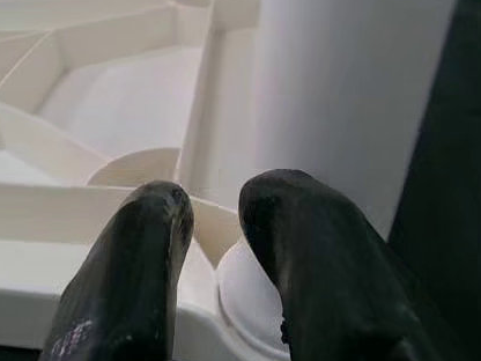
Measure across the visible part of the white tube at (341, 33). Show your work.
Real span ≈ 3.2 cm
Opposite edges: (262, 15), (438, 55)
Span in pixels = √((438 − 262)² + (55 − 15)²) = 180 px
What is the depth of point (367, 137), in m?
0.09
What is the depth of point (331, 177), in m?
0.09
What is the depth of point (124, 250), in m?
0.07
